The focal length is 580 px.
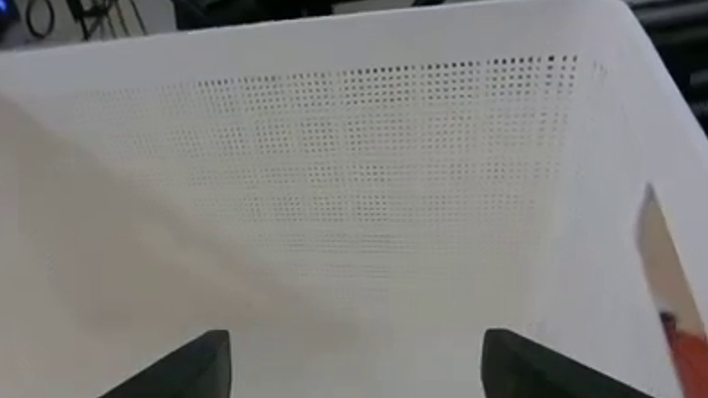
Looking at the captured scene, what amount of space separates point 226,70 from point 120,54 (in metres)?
0.061

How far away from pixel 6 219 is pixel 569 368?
37.2 centimetres

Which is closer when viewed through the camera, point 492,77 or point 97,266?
point 492,77

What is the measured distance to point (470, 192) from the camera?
12.78 inches

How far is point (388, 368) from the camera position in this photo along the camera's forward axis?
36.0 centimetres

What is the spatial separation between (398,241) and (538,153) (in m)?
0.094

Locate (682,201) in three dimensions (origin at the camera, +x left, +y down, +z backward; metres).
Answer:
(-0.090, 0.001, -0.168)

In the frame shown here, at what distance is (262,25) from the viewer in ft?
0.965

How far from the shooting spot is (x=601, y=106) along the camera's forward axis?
0.265 metres

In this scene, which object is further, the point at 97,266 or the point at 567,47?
the point at 97,266

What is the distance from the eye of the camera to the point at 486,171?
12.46 inches

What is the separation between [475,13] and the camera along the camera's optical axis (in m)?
0.276

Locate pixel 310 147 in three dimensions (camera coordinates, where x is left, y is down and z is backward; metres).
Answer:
(0.025, -0.028, -0.326)

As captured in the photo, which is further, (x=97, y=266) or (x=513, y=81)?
(x=97, y=266)

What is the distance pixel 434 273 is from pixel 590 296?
0.109 metres

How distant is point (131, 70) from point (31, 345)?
0.197 meters

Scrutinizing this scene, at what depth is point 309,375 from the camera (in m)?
0.363

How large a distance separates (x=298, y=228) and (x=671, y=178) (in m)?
0.221

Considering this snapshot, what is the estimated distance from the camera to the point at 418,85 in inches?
11.73

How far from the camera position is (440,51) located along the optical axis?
11.32 inches

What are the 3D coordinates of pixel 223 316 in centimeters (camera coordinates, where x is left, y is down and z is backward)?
(9.4, 8.4, -40.4)
